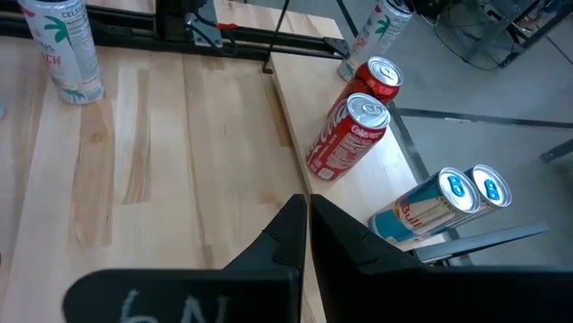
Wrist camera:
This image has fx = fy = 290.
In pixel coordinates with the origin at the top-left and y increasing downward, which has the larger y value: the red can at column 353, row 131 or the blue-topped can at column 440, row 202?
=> the blue-topped can
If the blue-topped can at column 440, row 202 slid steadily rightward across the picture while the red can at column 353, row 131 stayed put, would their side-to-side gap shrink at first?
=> no
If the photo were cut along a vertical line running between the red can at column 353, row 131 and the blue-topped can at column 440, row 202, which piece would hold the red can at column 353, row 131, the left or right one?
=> left
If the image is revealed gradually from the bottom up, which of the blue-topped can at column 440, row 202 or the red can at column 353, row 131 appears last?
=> the red can
